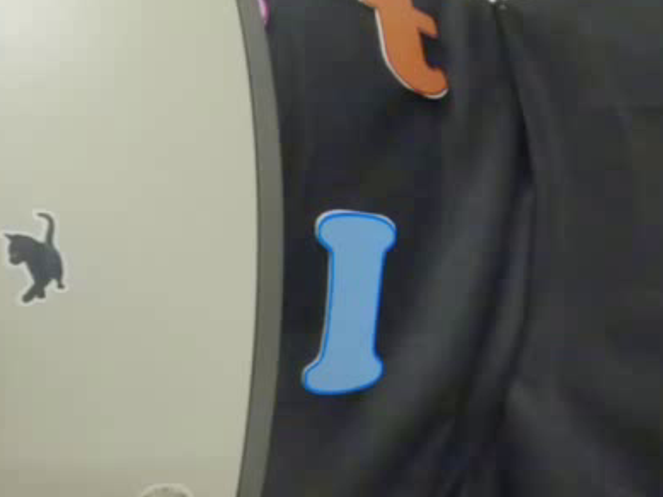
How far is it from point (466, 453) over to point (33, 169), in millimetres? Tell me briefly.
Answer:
The Euclidean distance from point (466, 453) to point (33, 169) measures 963 millimetres.
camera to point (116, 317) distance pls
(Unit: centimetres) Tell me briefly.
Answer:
Point (116, 317) is at a depth of 28.9 centimetres.
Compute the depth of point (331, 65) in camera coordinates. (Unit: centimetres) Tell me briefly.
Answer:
Point (331, 65) sits 85.2 centimetres from the camera.
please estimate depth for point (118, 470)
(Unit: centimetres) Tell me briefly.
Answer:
From the lens, point (118, 470) is about 28.3 centimetres away.
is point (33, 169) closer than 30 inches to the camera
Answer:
yes
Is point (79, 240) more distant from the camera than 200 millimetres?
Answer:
yes
